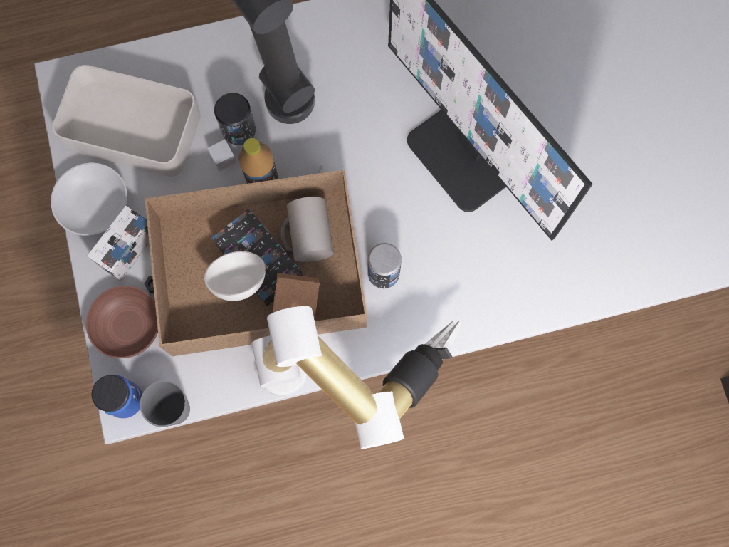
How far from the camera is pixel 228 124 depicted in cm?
191.7

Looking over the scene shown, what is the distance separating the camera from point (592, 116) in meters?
2.04

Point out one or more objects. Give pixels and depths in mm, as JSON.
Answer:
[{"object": "can", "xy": [384, 265], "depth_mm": 1832}, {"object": "bowl", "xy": [235, 275], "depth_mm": 1887}]

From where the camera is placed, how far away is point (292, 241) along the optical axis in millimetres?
1902

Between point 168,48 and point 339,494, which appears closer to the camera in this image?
point 168,48

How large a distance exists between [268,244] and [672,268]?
835 mm

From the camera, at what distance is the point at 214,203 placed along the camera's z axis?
194.5cm

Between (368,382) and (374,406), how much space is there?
0.99m

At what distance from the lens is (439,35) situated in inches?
66.97

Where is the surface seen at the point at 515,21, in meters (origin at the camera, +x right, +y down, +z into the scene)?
(0.335, -0.557, 2.090)

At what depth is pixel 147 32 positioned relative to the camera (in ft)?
9.37

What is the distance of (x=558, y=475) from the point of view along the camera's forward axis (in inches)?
100.00

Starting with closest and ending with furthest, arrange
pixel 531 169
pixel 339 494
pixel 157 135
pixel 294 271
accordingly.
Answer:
pixel 531 169, pixel 294 271, pixel 157 135, pixel 339 494

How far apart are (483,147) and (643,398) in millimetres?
1066

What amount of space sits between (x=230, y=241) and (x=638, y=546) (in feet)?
4.59

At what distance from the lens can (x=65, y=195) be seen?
198.3 centimetres

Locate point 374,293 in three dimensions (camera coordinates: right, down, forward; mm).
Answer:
(20, 42, 1944)

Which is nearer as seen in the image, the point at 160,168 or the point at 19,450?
the point at 160,168
